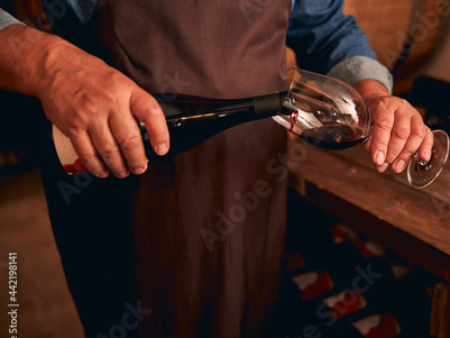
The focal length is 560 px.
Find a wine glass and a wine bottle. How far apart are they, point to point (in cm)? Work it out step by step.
Wine glass: pixel (345, 120), depth ≈ 69.5 cm
Wine bottle: pixel (187, 124), depth ≈ 65.9 cm
Gap across the image ≈ 19.0 cm
Depth gap = 69.5 - 65.9 = 3.6 cm
Total distance = sqrt(gap across the image^2 + depth gap^2) = sqrt(19.0^2 + 3.6^2) = 19.3 cm
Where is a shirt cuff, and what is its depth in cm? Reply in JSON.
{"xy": [361, 71], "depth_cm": 81.1}
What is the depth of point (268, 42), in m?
0.734
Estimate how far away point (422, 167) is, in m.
0.736
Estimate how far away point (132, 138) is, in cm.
54.1
